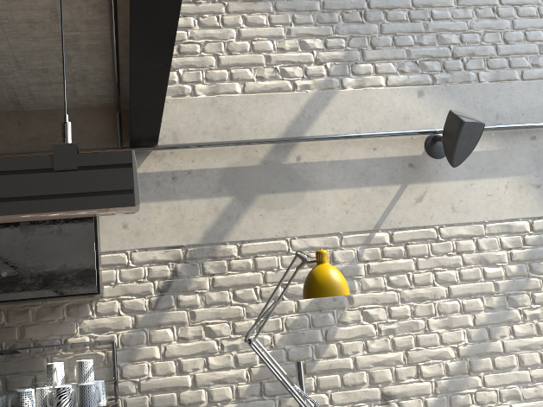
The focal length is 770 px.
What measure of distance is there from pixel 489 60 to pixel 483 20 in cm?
25

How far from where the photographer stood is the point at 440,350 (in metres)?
4.07

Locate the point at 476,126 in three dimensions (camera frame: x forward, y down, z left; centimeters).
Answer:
(397, -40, -106)

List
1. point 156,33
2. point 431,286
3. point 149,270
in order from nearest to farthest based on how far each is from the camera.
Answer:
1. point 156,33
2. point 149,270
3. point 431,286

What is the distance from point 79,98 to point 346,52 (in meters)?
1.48

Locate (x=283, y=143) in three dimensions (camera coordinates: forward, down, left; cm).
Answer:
(408, -32, -6)

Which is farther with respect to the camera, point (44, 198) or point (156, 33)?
point (156, 33)

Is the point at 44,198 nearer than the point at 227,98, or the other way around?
the point at 44,198

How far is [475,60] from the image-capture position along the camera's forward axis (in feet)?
14.3

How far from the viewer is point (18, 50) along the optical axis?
118 inches

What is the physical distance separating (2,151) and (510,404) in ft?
9.55

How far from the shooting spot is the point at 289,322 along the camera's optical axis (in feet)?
13.0

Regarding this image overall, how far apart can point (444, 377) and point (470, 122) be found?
4.32ft

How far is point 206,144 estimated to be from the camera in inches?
155

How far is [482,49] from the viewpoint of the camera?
437cm

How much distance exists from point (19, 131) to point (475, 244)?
2.47 meters

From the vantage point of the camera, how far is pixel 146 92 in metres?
2.99

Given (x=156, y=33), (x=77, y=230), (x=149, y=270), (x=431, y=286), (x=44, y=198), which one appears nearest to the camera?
(x=44, y=198)

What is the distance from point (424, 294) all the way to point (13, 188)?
115 inches

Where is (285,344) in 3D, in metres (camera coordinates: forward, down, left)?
(3.94, 0.70, -0.07)

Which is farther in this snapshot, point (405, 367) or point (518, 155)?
point (518, 155)

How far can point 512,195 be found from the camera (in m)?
4.27

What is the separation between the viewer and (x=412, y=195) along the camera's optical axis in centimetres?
417
